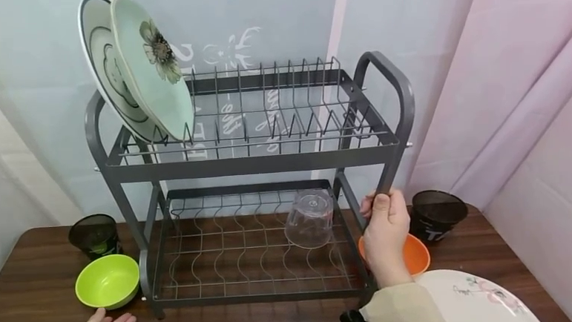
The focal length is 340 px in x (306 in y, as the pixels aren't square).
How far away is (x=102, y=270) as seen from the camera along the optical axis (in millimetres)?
558

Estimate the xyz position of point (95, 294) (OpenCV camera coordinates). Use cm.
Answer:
(-32.8, 25.6, 52.7)

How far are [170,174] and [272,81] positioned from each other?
0.258 meters

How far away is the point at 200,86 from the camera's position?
1.830 ft

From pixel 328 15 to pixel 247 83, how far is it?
15.5 cm

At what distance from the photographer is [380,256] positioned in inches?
17.99

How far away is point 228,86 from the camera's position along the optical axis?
1.854ft

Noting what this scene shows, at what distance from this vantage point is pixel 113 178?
1.260 ft

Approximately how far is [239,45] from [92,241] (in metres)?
0.490

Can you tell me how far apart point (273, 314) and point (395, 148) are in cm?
36.3

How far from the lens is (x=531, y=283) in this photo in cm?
64.9

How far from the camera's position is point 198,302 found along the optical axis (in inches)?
21.97

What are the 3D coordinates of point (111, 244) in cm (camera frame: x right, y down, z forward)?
(-32.6, 17.2, 58.6)

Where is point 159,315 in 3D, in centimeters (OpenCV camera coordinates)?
(-21.5, 29.5, 53.9)

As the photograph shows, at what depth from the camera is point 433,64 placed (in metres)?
0.603

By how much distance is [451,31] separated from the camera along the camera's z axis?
1.886 feet
